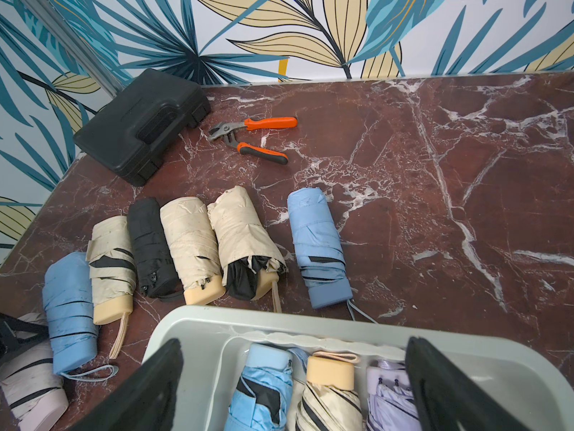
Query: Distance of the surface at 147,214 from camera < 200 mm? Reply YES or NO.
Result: NO
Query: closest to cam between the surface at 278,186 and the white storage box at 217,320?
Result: the white storage box at 217,320
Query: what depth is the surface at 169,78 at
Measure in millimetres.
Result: approximately 535 mm
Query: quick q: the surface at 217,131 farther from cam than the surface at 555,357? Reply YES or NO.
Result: YES
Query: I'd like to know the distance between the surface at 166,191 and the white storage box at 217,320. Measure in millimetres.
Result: approximately 355 mm
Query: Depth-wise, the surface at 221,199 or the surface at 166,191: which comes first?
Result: the surface at 221,199
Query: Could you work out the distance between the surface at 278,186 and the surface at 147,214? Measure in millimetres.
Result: approximately 219 mm
